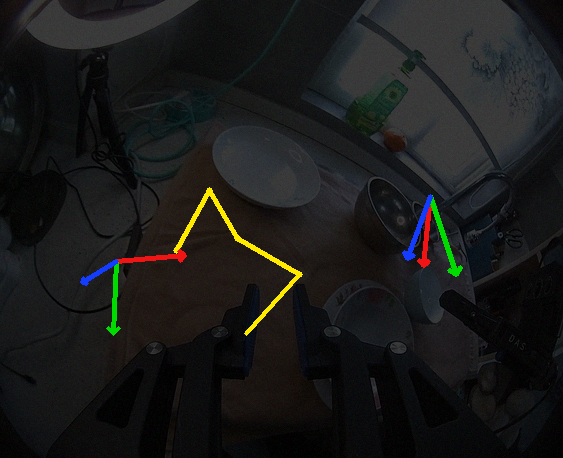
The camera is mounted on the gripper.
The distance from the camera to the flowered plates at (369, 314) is 28 cm.
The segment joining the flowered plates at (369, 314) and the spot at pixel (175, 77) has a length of 66 cm.
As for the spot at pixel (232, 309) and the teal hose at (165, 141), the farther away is the teal hose at (165, 141).
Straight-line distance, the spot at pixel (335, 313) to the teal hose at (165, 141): 40 cm.
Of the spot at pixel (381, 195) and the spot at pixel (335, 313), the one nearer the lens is the spot at pixel (335, 313).
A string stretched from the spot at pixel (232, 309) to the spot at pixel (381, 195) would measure 37 cm.
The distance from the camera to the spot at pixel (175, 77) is 40 cm.
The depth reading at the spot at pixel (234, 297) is 24 cm.
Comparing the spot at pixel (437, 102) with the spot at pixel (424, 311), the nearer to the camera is the spot at pixel (424, 311).
